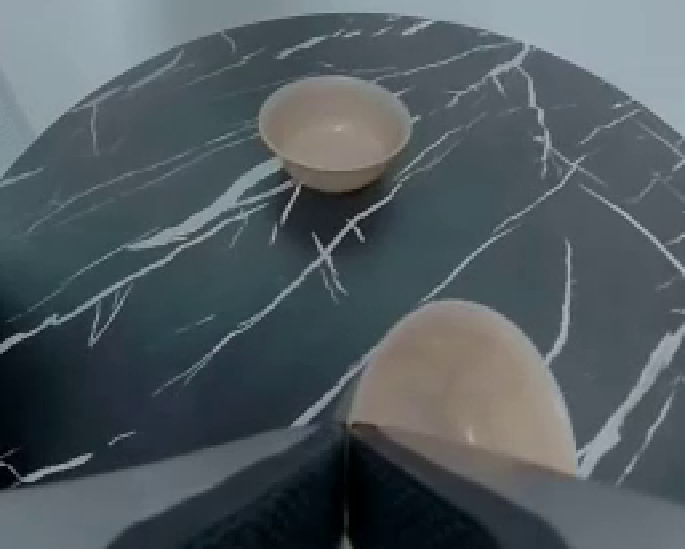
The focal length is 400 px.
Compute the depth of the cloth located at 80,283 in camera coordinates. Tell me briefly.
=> I'd need a view that shows the cloth, and this one doesn't.
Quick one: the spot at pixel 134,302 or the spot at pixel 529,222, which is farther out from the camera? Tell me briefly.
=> The spot at pixel 529,222, by depth.
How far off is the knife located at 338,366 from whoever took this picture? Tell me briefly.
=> No knife in view, so I can't say.
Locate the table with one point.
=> 158,267
